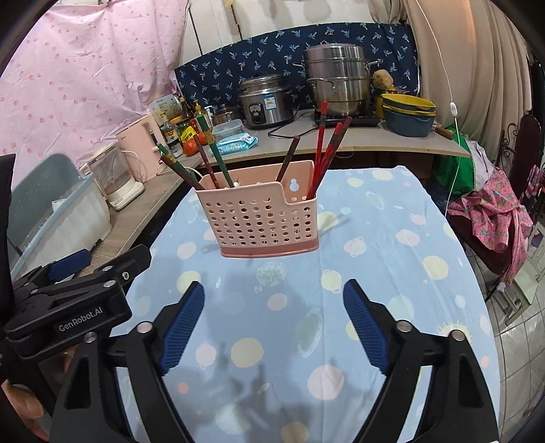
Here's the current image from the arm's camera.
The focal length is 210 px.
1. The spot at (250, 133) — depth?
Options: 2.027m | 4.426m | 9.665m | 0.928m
0.928m
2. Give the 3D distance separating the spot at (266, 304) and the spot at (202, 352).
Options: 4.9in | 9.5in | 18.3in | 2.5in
4.9in
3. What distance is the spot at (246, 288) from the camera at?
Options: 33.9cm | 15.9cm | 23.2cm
33.9cm
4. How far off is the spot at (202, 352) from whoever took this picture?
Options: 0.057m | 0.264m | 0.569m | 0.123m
0.264m
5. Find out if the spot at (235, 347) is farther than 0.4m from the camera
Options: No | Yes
No
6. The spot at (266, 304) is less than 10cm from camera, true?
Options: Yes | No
No
